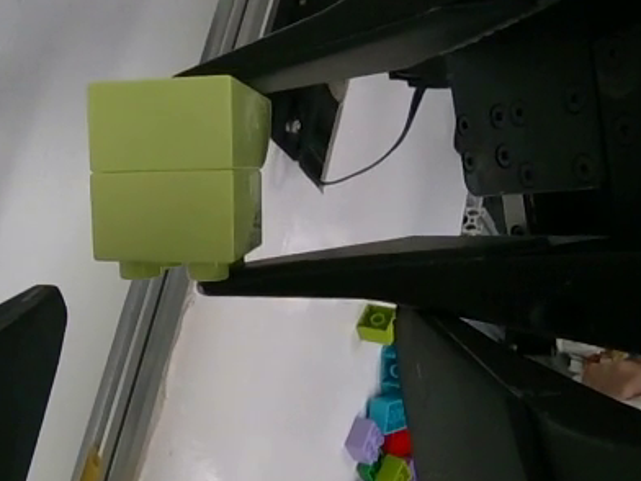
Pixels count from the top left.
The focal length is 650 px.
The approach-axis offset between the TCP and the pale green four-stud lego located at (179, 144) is 0.7 inches.
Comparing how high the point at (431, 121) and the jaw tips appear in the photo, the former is higher.
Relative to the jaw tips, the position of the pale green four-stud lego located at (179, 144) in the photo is higher.
